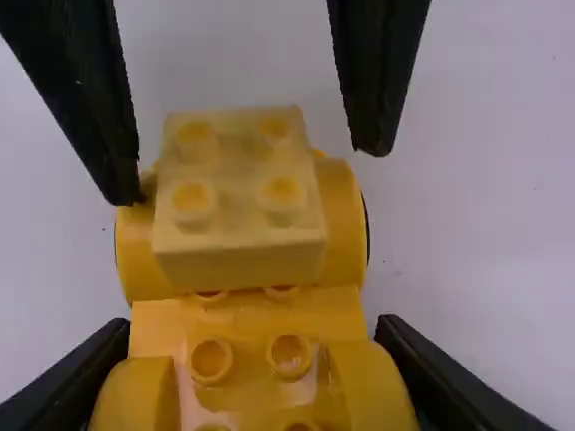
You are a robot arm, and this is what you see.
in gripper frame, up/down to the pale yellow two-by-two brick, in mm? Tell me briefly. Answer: Nudge it 41 mm up.
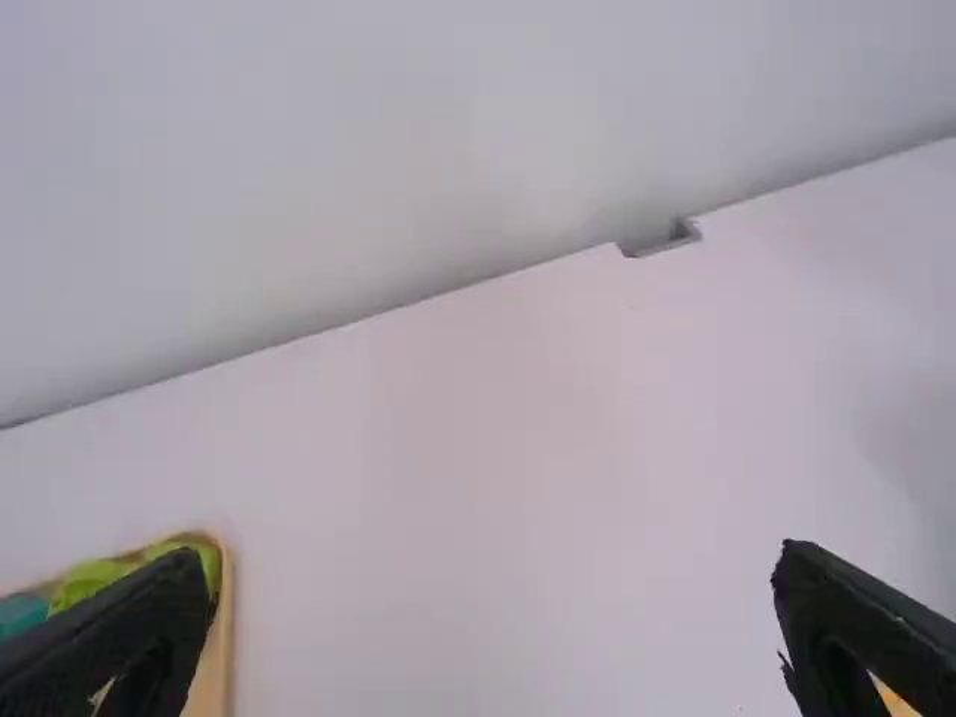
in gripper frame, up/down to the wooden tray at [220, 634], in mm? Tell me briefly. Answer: Nudge it 202 mm down.
